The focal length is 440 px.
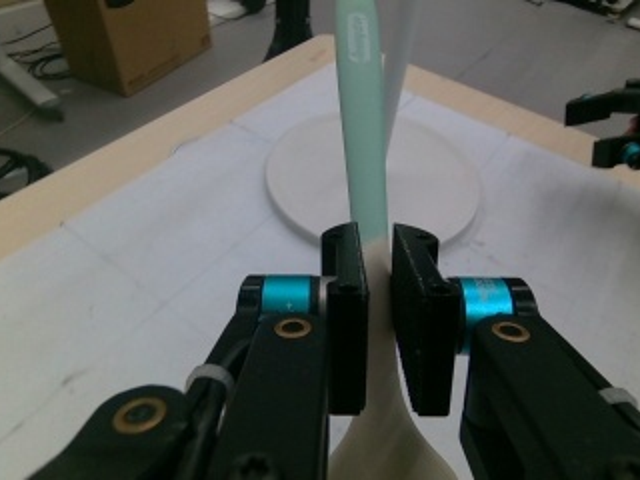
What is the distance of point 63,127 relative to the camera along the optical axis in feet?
4.975

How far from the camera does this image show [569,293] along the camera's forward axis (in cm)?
35.4

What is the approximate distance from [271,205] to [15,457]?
0.830 ft

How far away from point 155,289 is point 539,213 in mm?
355

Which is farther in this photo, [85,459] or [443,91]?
[443,91]

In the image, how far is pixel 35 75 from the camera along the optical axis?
1.726m

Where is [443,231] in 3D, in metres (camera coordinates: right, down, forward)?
(0.108, -0.008, 0.378)

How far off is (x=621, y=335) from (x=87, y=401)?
38.6cm

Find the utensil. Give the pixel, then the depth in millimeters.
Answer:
(359, 121), 112 millimeters

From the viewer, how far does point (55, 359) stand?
293 millimetres

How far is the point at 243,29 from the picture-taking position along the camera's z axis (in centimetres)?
212.5

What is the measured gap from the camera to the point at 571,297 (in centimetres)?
35.1

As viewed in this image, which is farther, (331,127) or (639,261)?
(331,127)

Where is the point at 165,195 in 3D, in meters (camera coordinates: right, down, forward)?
(-0.142, -0.041, 0.403)

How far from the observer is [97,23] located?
1474 millimetres

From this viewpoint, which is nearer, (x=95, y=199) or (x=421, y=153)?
(x=95, y=199)

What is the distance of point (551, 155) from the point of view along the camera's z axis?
0.484m

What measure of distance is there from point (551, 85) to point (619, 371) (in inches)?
79.20
